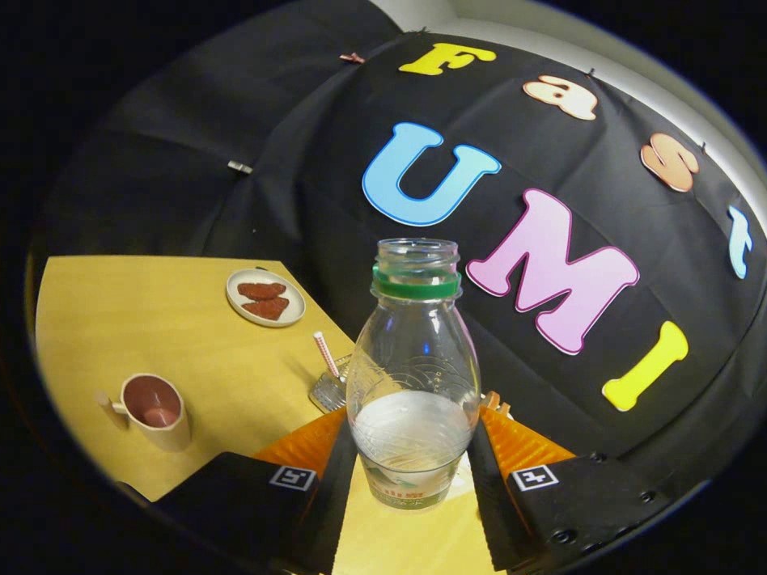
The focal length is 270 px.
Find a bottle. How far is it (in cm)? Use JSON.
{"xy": [413, 377], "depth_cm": 9.2}
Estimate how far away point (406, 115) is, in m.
0.612
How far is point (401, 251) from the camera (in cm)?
8.8
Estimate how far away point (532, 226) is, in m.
0.537
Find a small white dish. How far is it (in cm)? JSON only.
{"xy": [252, 276], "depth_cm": 63.7}
